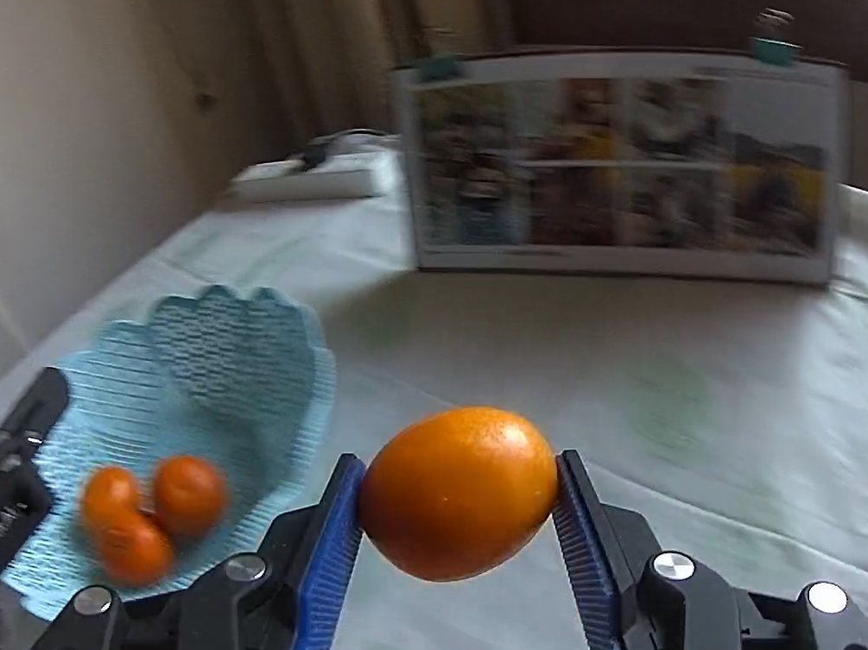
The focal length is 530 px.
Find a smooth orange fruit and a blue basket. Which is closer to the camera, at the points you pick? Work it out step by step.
Smooth orange fruit: pixel (456, 495), depth ≈ 10.2 cm
Blue basket: pixel (226, 378), depth ≈ 29.9 cm
Comparison: 10.2 < 29.9
Closer to the camera: smooth orange fruit
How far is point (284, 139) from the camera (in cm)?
88.1
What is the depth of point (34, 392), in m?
0.148
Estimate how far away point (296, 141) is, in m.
0.884
